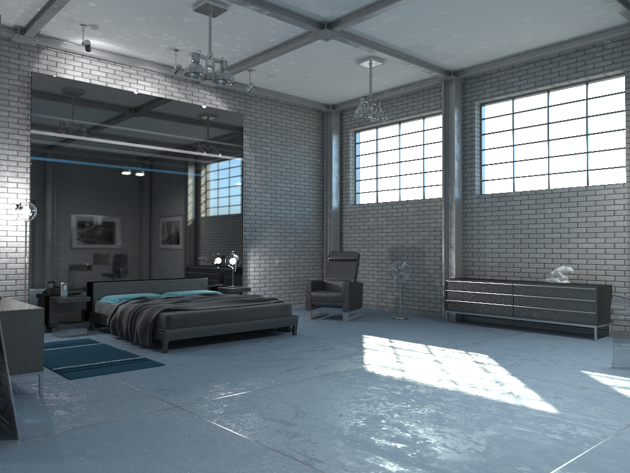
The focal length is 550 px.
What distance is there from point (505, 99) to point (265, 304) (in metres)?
4.93

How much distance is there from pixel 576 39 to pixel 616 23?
0.54m

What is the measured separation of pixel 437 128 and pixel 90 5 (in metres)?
5.74

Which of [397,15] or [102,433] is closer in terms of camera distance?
[102,433]

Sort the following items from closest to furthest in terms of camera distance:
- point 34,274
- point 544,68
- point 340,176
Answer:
point 34,274 < point 544,68 < point 340,176

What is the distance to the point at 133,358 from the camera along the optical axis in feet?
18.5

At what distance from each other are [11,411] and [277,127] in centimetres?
767

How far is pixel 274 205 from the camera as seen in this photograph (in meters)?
10.2

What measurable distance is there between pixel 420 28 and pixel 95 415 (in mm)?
5886

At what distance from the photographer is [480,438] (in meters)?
3.34

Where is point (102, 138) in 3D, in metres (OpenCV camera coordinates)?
(-3.07, -1.42, 7.89)

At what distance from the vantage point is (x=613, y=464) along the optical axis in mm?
2941

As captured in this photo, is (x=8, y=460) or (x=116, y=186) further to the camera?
(x=116, y=186)

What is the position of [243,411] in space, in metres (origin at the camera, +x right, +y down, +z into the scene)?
(-0.51, 1.24, 3.86)

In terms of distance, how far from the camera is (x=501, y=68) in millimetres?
8252

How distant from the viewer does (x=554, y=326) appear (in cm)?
775

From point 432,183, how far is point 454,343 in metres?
3.74

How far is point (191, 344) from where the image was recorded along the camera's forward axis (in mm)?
6528

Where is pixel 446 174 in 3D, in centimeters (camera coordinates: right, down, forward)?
(214, -101, 887)

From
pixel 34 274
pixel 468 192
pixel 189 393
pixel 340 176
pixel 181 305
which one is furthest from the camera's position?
pixel 340 176

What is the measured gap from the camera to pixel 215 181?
9138mm

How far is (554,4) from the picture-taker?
6.35 m

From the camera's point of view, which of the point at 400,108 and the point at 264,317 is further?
the point at 400,108
